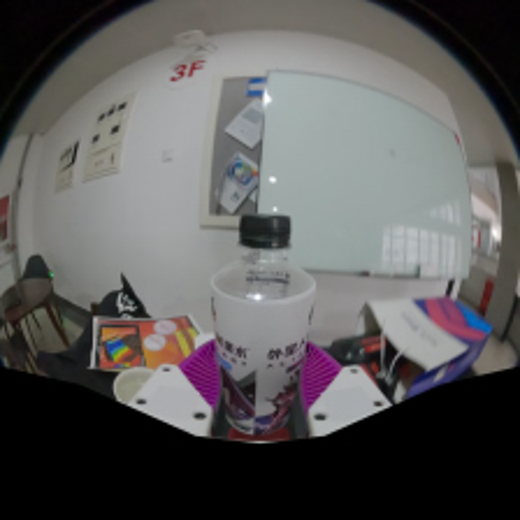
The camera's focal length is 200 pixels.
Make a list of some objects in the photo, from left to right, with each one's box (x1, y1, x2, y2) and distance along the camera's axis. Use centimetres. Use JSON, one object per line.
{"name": "orange magazine", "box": [91, 316, 200, 371], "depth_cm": 35.7}
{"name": "grey bulletin board", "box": [200, 77, 262, 228], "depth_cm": 93.9}
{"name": "glass whiteboard", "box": [258, 72, 471, 279], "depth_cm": 64.6}

